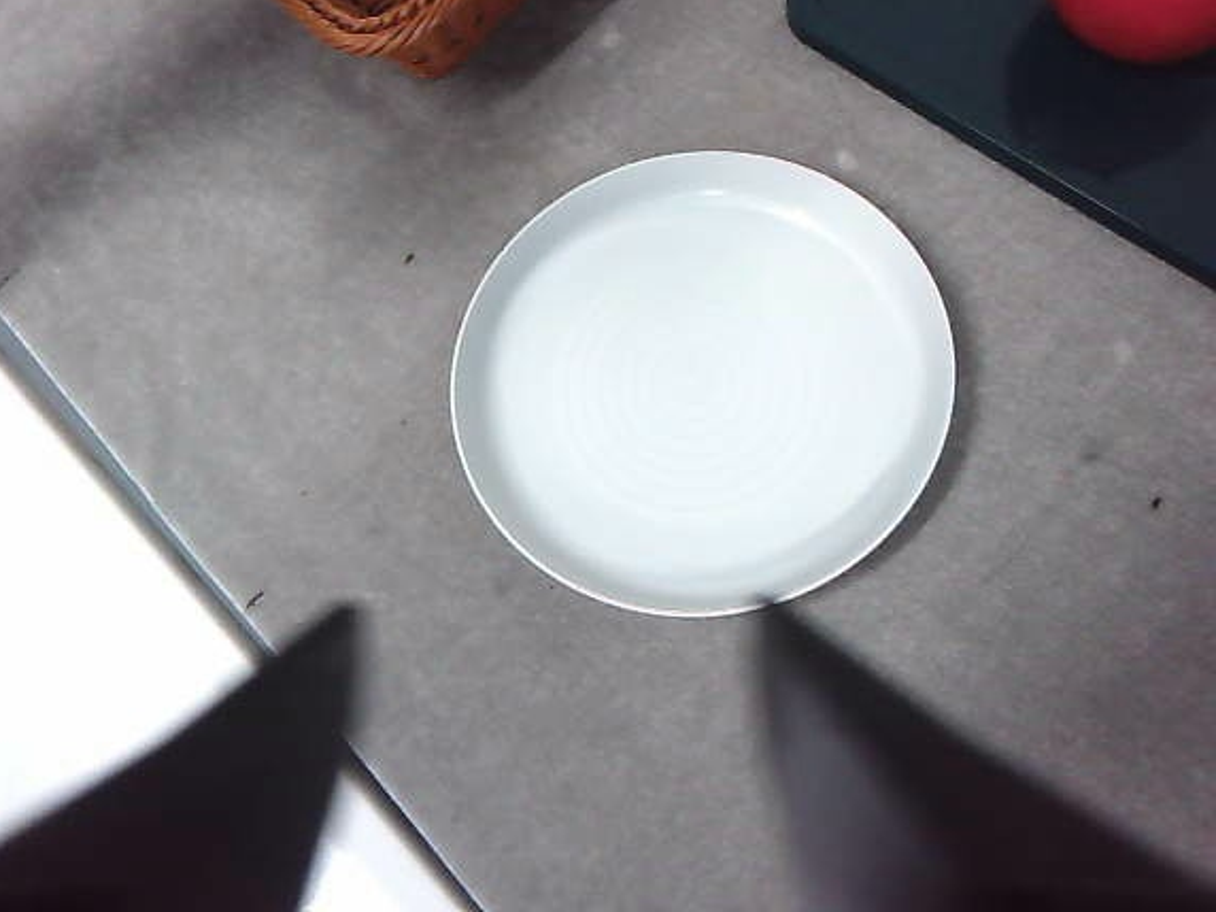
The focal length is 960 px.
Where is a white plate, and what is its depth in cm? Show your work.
Position in the image: (702, 375)
Endpoints: (451, 384), (953, 384)
Apparent size = 953 - 451 = 502 px
Physical size ≈ 18.5 cm
Depth = focal length × physical size / apparent size = 960 × 18.5 / 502 = 35.4 cm
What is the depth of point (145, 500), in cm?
42.1
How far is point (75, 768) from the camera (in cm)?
37.8
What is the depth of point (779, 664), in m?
0.104
